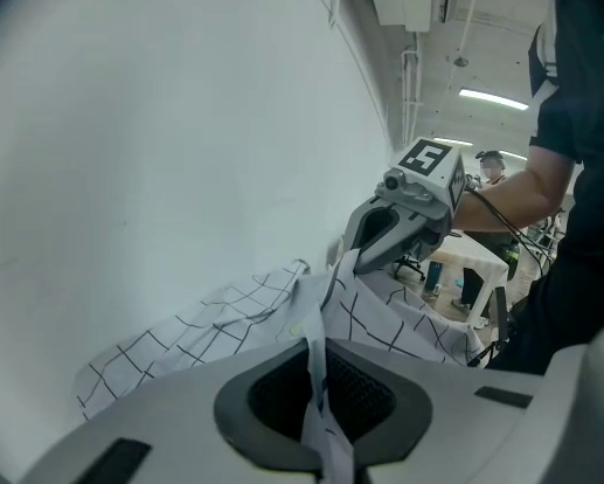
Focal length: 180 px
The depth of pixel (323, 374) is 86 millimeters.
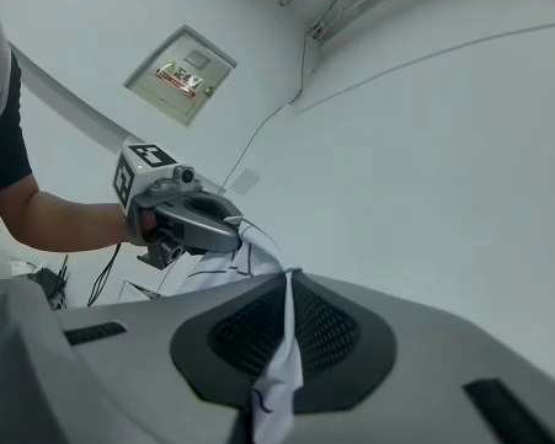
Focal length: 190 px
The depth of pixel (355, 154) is 507 millimeters.
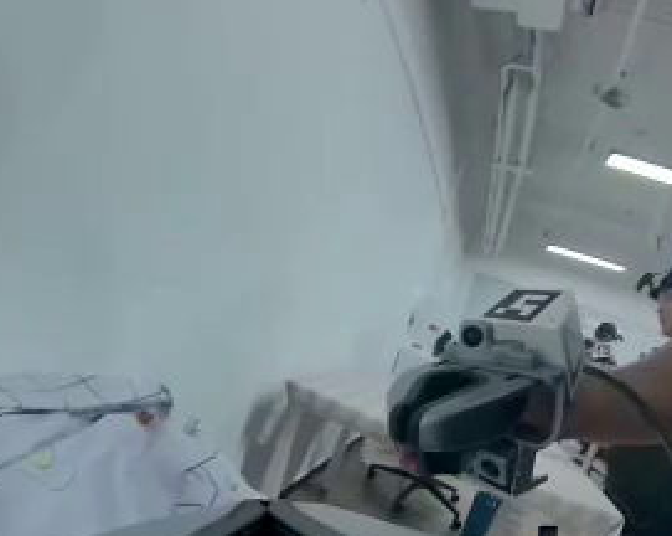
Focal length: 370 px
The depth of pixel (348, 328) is 1815 millimeters.
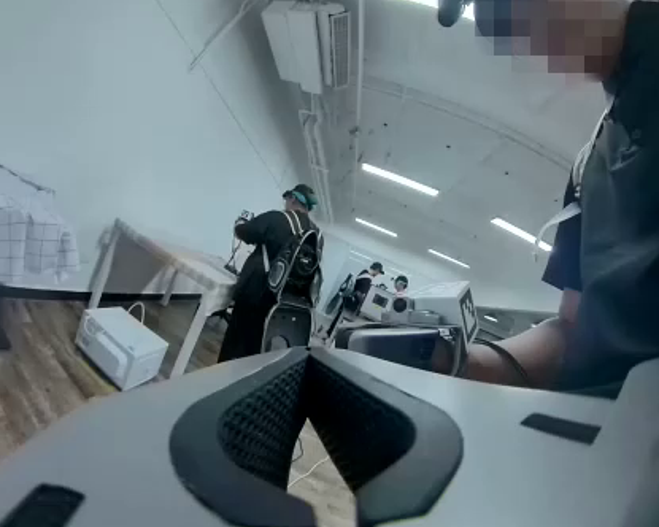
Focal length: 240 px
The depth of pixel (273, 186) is 3690 millimeters.
